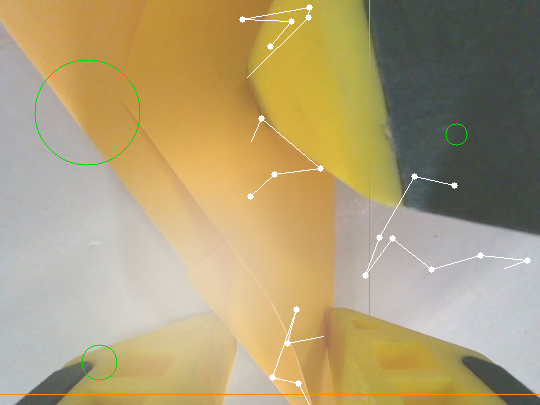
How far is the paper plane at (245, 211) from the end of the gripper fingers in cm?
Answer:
3.6cm
